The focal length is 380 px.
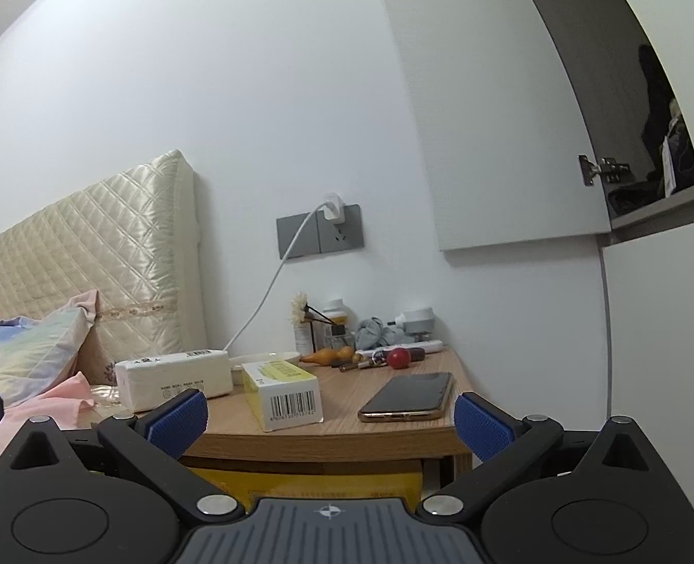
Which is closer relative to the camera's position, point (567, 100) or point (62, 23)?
point (567, 100)

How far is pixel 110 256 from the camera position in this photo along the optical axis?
2.342ft

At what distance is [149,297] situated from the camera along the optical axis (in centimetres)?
69.0

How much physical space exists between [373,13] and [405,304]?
0.68 m

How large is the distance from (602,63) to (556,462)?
89.9cm

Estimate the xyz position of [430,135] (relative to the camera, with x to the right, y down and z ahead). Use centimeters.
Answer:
(16.3, -28.5, 69.8)

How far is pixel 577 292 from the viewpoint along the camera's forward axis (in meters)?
0.65

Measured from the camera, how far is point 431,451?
0.27m

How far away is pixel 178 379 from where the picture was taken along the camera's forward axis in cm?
40.9

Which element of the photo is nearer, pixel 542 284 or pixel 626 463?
pixel 626 463

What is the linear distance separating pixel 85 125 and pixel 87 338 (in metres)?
0.68

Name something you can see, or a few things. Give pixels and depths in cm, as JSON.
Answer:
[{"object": "quilted cream headboard", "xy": [72, 261], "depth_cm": 73.6}, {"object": "grey wall socket", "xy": [319, 237], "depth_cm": 75.6}, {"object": "pastel pillow", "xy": [10, 353], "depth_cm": 52.8}, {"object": "white charger", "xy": [332, 208], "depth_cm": 69.6}]

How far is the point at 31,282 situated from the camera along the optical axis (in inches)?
30.27

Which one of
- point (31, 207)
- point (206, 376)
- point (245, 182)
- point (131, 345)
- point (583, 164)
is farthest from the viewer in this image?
point (31, 207)

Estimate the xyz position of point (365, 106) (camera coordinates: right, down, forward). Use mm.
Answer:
(41, -367, 745)

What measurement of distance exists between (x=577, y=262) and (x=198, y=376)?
67.9 centimetres

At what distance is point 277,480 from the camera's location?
336mm

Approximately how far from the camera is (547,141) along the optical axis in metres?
0.64
